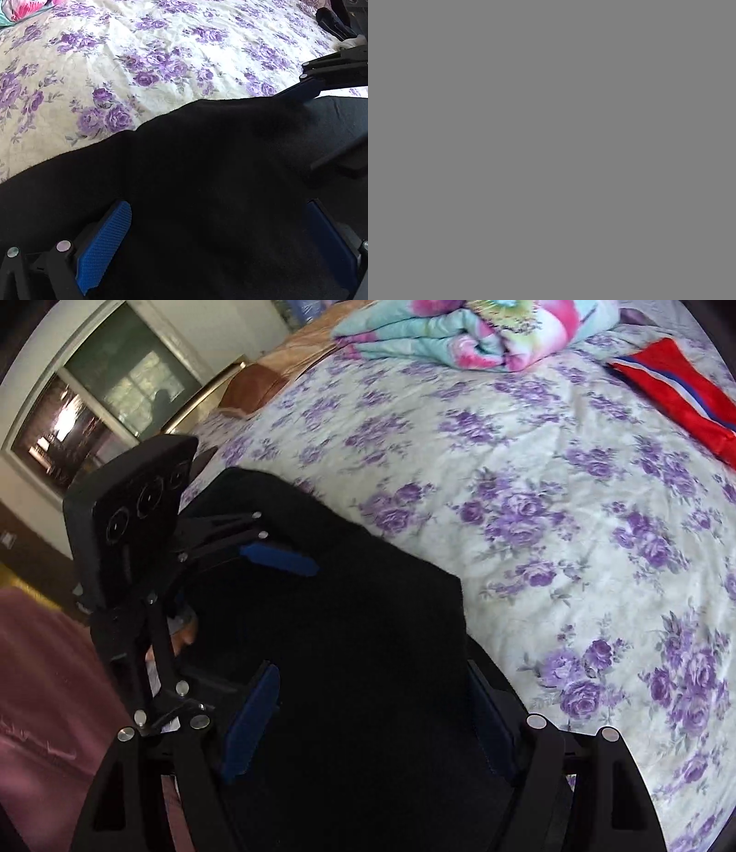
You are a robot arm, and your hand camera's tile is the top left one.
Q1. I want to know how far point column 255, row 50 is from point column 280, row 224. In millimeters, please. A rough figure will do.
A1. 224 millimeters.

Q2. I want to know how far the black pants near column 206, row 178 is from the floral bedspread near column 138, row 41. In millimeters, please. A rough figure will do.
A2. 165 millimeters.

Q3. I want to know how far point column 74, row 84 is from point column 264, row 40. In millimeters, please. A rough figure will do.
A3. 264 millimeters.

Q4. I want to know how far point column 167, row 72 is from point column 347, row 131. In millimeters, please. A rough figure will do.
A4. 206 millimeters.

Q5. What depth does the camera see the floral bedspread near column 138, row 41 at (millimeters)? A rough figure will do.
A5. 200 millimeters.

